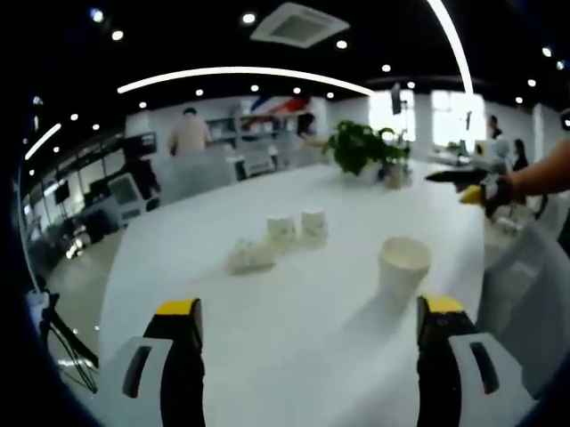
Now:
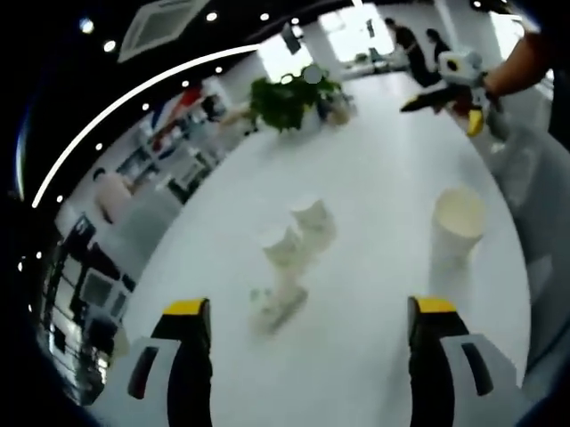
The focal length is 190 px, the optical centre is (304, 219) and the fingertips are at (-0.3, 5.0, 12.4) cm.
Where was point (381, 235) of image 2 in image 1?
[353, 263]
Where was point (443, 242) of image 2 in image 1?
[384, 274]
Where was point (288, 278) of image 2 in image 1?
[270, 247]
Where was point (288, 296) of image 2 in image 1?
[260, 260]
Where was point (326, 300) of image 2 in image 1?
[286, 277]
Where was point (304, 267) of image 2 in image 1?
[286, 251]
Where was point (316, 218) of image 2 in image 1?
[314, 224]
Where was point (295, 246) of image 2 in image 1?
[287, 231]
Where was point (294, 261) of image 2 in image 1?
[280, 241]
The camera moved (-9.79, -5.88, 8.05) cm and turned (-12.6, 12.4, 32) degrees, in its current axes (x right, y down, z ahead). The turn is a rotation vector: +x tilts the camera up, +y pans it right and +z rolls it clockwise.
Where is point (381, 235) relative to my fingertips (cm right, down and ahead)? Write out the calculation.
Match in image 1: (353, 263)
Lens distortion: small
With the camera's turn undone = (353, 263) rotated by (12.6, -12.4, -32) degrees = (316, 202)
Parallax in x = 316 - 381 = -65 px
Pixels from centre = 316 - 304 = 12 px
Depth = (focal length · move right - pixels from centre · move ahead) / parallax = (190 · (-9.79) - 12 · 8.05) / (-65) = (-1860.1 - 96.6) / (-65) = -1956.7 / (-65) = 30.1 cm
Right of the camera ≈ 13.1 cm
Down from the camera ≈ 2.7 cm
Offset = (right, down, depth) - fingertips = (13.1, 2.7, 30.1) - (-0.3, 5.0, 12.4) = (13.4, -2.3, 17.7) cm
Between the fingers? no
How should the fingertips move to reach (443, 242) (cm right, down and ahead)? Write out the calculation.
Match in image 1: (384, 274)
Lens distortion: too large to triangulate
Estimated depth ≈ 17.1 cm
Right of the camera ≈ 15.8 cm
Down from the camera ≈ 2.6 cm
Offset = (right, down, depth) - fingertips = (15.8, 2.6, 17.1) - (-0.3, 5.0, 12.4) = (16.1, -2.4, 4.7) cm
Between the fingers? no
